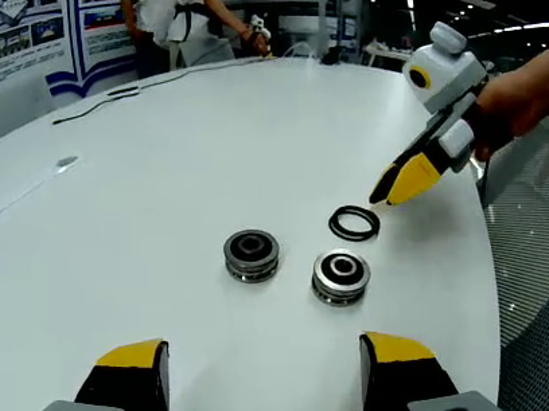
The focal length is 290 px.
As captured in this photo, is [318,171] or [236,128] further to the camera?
[236,128]

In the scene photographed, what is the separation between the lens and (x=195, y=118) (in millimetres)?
534

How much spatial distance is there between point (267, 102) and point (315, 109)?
4.69 inches

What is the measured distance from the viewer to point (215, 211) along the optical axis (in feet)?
0.921

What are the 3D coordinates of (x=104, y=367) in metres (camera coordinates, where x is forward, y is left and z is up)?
(0.075, 0.059, -0.057)

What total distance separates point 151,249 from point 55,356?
0.127 meters

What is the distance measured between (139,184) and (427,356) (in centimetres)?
33.9

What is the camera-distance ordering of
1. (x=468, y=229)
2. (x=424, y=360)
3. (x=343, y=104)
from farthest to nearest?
1. (x=343, y=104)
2. (x=468, y=229)
3. (x=424, y=360)

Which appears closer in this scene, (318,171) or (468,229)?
(468,229)

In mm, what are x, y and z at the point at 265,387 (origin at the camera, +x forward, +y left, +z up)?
(141, 4, -106)

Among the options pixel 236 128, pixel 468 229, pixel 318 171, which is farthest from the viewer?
pixel 236 128

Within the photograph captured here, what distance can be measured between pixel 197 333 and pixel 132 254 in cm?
10.2

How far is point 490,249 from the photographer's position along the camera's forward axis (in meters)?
0.235

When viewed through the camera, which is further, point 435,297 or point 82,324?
point 435,297

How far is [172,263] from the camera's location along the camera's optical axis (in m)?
0.220

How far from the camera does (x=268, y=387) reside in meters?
0.141

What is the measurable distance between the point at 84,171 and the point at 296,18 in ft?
10.383

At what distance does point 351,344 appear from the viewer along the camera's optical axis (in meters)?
0.166

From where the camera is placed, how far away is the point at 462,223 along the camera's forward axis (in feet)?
0.890

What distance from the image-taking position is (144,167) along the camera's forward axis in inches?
14.23

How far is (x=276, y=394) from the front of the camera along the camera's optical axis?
0.452 feet

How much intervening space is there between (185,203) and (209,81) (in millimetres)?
743

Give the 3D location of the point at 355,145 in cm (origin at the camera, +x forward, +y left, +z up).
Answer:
(43.0, -12.9, 9.4)
